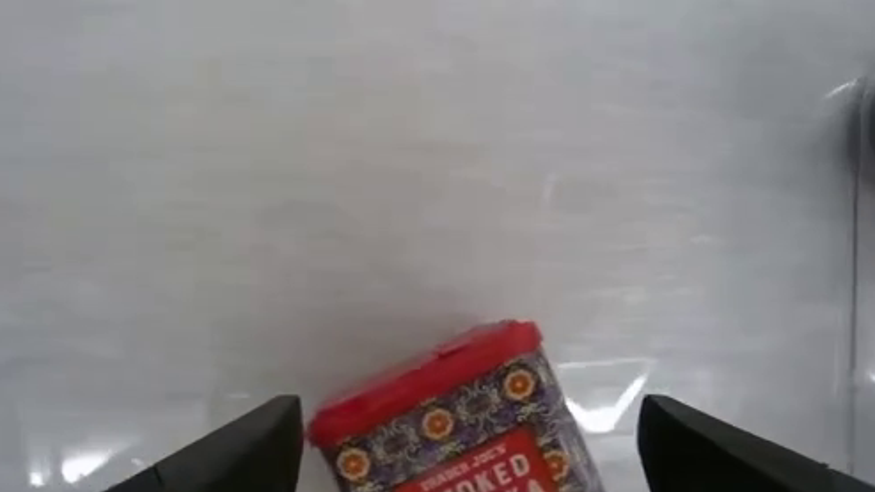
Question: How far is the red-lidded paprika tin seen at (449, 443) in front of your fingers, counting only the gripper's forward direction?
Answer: 0.023m

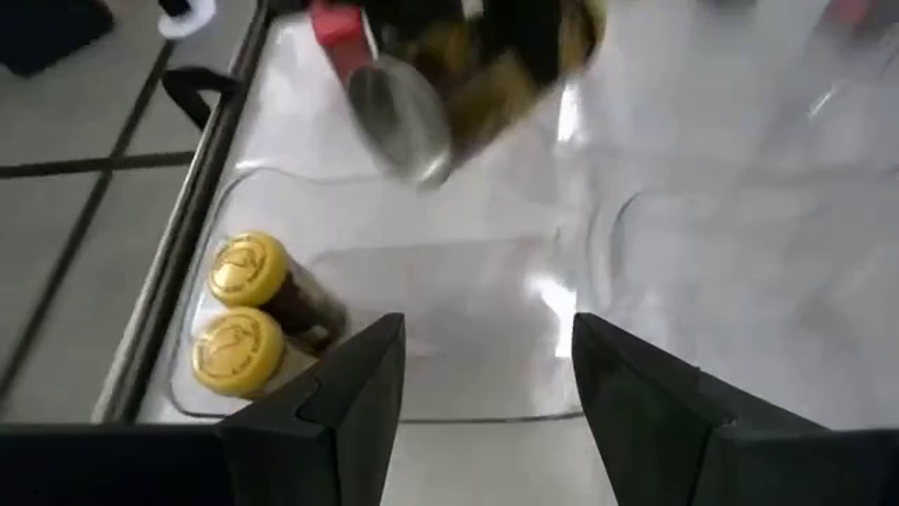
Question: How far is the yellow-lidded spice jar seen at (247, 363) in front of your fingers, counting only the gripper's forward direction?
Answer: 0.111m

